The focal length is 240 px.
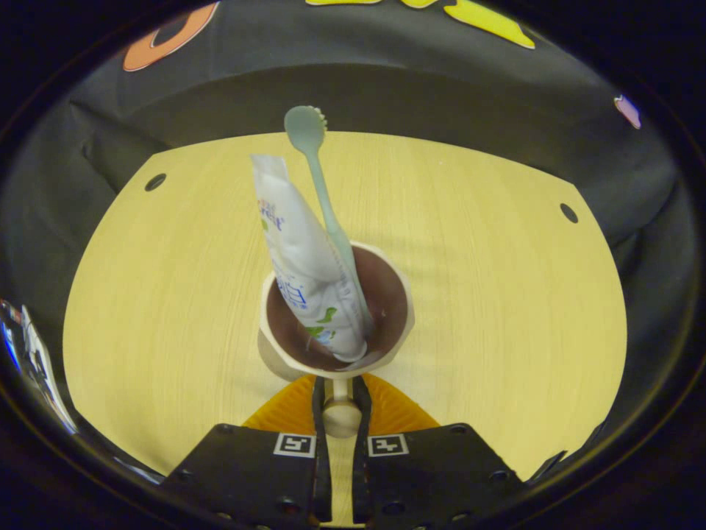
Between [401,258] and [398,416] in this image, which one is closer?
[398,416]

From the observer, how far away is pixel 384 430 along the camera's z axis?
0.247ft

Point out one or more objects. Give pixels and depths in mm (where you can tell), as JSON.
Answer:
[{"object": "toothpaste", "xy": [303, 258]}, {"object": "worktop", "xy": [495, 295], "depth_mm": 227}, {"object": "cup", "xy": [384, 291]}, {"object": "toothbrush", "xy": [321, 199]}]

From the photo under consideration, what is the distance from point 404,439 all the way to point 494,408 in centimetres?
19.0

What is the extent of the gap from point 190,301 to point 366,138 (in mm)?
384

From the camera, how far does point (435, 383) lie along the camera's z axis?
0.605 ft

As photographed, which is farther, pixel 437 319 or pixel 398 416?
pixel 437 319

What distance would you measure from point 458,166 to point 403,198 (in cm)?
14.6

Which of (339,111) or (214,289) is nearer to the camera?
(214,289)

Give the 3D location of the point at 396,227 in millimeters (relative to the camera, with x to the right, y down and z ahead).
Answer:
(49, -48, 263)

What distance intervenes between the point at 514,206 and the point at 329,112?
350 millimetres

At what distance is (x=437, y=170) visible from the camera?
32.1cm

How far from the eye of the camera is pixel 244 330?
0.20 meters

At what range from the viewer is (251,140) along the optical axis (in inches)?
14.18

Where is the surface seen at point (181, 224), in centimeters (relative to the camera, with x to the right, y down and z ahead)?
(-23.4, -6.5, 26.1)

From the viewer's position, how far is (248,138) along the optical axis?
366 mm

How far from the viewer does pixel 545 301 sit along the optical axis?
223 millimetres

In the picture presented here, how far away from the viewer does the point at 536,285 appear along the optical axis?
23.4 centimetres
